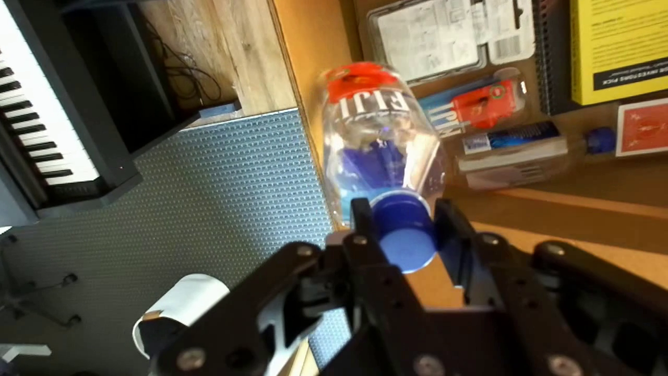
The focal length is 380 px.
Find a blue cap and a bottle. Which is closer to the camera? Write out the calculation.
Blue cap: pixel (601, 137), depth: about 45.0 cm
Bottle: pixel (381, 161), depth: about 20.0 cm
Depths: 20.0 < 45.0
Answer: bottle
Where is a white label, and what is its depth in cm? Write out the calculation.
Pixel: (476, 142)
Opposite edges: (463, 146), (489, 141)
Apparent size = sqrt((489 - 463)^2 + (146 - 141)^2) = 26 px
Physical size: about 3.0 cm
Distance from the camera = focal length * physical size / apparent size = 380 * 3.0 / 26 = 43.8 cm
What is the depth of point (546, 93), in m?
0.44
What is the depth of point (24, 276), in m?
2.40
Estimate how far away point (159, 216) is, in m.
1.89
